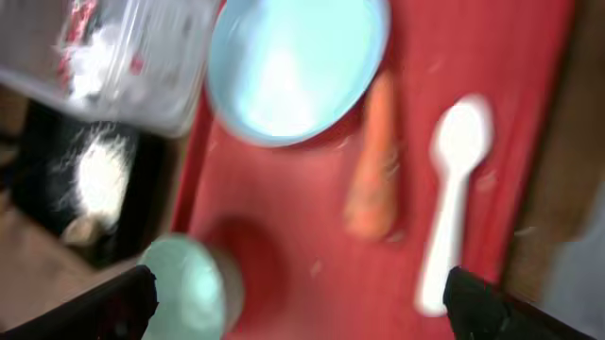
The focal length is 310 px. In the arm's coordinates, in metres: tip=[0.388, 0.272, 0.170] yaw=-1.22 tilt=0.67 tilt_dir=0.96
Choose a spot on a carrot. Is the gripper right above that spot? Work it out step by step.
Carrot: at (372, 179)
Spot straight below the gripper: (384, 234)
Offset right in the picture ≈ -0.007 m
Offset up in the picture ≈ 0.042 m
Picture right, in the arm's axes = (cos(yaw), sin(yaw)) = (cos(-1.22), sin(-1.22)) = (0.344, -0.939)
Picture up, in the arm's axes = (-sin(yaw), cos(yaw)) = (0.939, 0.344)
Move = offset right × picture right + offset up × picture up = -0.007 × (0.344, -0.939) + 0.042 × (0.939, 0.344) = (0.037, 0.021) m
New position = tip + move = (0.388, 0.272) + (0.037, 0.021) = (0.425, 0.293) m
Distance to move = √(0.037² + 0.021²) = 0.043 m
Lined up (within 0.02 m)? 0.043 ≥ 0.02, so no
